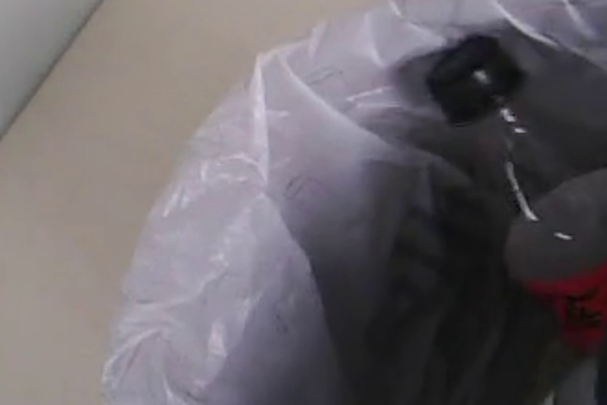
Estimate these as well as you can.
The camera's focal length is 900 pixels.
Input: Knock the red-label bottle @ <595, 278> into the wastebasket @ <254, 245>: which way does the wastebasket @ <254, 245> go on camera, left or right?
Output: left
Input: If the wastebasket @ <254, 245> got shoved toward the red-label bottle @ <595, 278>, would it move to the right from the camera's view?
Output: yes
